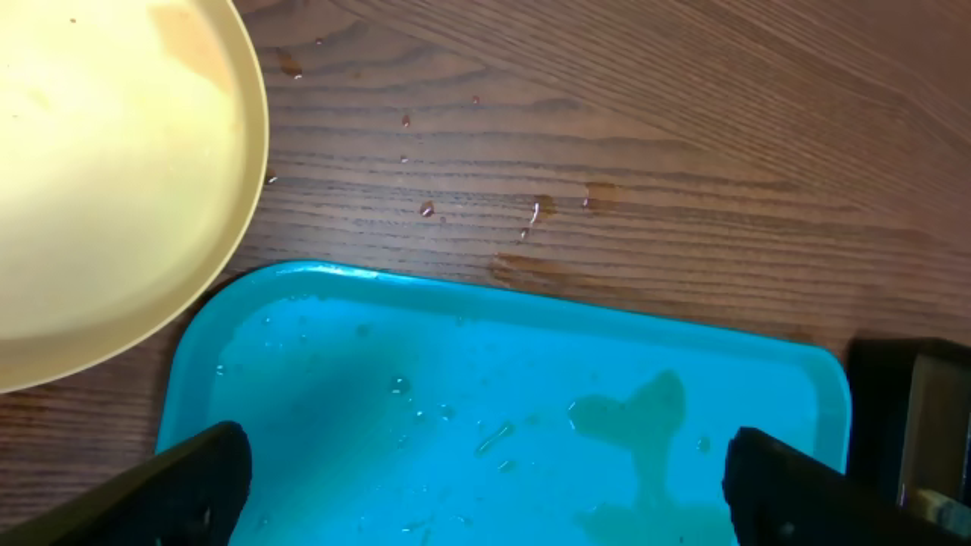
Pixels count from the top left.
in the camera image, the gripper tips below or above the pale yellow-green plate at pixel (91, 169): Below.
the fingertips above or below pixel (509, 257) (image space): Below.
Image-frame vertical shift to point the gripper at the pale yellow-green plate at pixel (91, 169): Up.
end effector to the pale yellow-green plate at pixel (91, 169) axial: 11cm.
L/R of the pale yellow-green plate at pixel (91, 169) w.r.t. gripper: Left.
